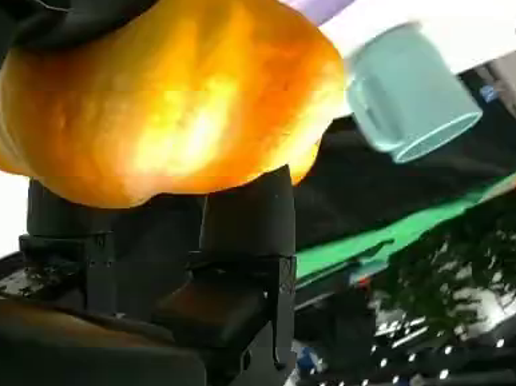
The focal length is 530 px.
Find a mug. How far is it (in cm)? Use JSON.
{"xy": [412, 106], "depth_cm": 41.3}
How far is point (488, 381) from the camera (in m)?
4.626
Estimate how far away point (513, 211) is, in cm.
406.9
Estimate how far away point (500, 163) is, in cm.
102.5
